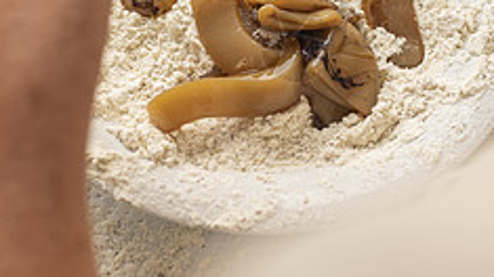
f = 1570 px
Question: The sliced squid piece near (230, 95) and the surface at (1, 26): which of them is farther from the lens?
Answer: the sliced squid piece near (230, 95)

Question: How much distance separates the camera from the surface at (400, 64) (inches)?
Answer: about 29.1 in

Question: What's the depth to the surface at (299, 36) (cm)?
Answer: about 72.9 cm

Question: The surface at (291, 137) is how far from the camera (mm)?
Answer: about 710 mm

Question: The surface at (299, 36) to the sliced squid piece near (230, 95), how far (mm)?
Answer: about 48 mm

